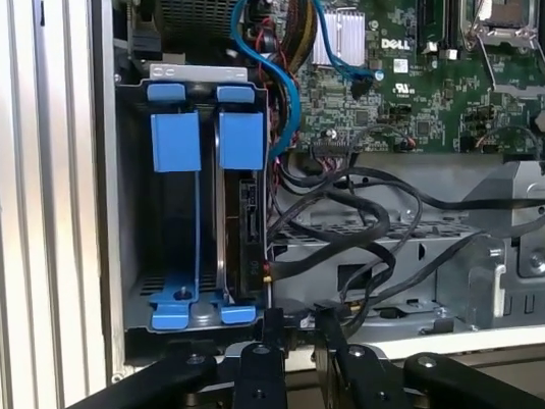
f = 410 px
The scene depth at the disk at (247, 223) is 7.8 inches.
The real-world distance between the disk at (247, 223) and the spot at pixel (301, 289) is approximately 3.2 inches.
The spot at pixel (223, 228) lies at roughly 7.8 inches from the camera.
In this image, the depth of the spot at pixel (123, 118) is roughly 7.3 inches.
The z-distance from the camera to the spot at pixel (52, 314) is 12.8 inches.
Between the spot at pixel (465, 306) and the spot at pixel (145, 348), the greater distance from the camera belongs to the spot at pixel (465, 306).
As far as I can tell, the spot at pixel (155, 117) is 7.0 inches from the camera.
